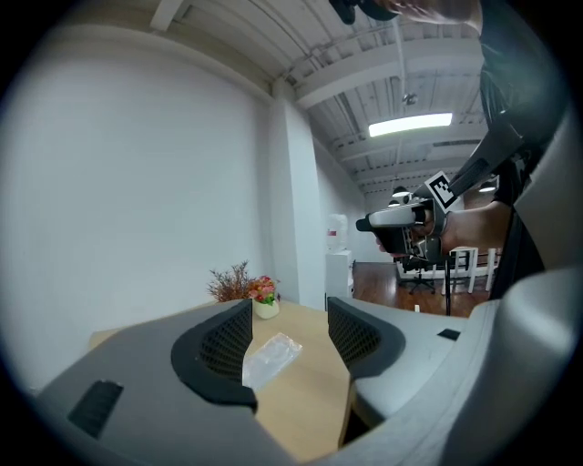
### the spot at pixel 373,170 further from lens than the bag at 270,356
Yes

### What depth would a depth sensor at the camera report for the spot at pixel 224,156, in millimetres? Digits only.
920

### What is the Euclidean distance between the bag at 270,356 and the spot at pixel 312,113, in millimetres? Digits only.
2960

### How much extra distance from the camera does the spot at pixel 312,113 have compared with the spot at pixel 192,182, in millimetres? Digits only.
1209

### Am I right that the spot at pixel 257,248 is closer to the camera than the spot at pixel 396,279, or not?
Yes

### Please tell me the depth of the spot at pixel 272,327 as seen from the camera. Measure in millimetres. Digits only.
529

### Estimate the real-world distance between the spot at pixel 373,170 and the spot at pixel 257,248. Measure in millimetres. Digits only.
4705

